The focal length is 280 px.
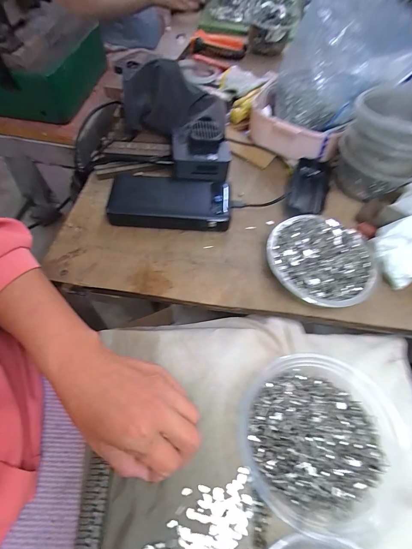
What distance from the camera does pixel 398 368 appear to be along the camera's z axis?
32.6 centimetres

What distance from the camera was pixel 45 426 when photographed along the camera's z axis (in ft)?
0.86

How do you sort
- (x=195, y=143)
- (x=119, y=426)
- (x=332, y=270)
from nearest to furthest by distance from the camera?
1. (x=119, y=426)
2. (x=332, y=270)
3. (x=195, y=143)

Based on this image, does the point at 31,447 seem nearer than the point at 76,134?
Yes

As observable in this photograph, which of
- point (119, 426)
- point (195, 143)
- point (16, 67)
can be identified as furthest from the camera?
point (16, 67)

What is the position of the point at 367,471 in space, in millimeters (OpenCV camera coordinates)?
(133, 162, 231)

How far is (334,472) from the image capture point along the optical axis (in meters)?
0.23

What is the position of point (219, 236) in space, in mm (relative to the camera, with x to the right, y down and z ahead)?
(17, -48, 357)

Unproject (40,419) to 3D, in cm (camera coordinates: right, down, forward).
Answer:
(-15.4, 13.6, 26.2)

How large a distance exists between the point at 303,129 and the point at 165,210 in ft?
0.78

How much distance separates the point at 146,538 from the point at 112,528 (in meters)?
0.03

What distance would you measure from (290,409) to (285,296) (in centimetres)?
12.1

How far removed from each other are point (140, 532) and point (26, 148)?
59.8cm

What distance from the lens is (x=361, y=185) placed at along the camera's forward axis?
0.38m

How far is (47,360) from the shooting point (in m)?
0.22

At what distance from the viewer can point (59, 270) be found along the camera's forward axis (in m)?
0.32

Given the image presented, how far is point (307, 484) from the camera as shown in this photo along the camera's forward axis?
0.23 meters

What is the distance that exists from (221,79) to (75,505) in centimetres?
64.5

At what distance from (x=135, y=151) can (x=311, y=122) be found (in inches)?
10.20

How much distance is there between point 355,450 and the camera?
9.28 inches

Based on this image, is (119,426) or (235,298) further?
(235,298)

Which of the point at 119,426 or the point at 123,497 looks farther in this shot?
the point at 123,497

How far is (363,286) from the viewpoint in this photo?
313mm
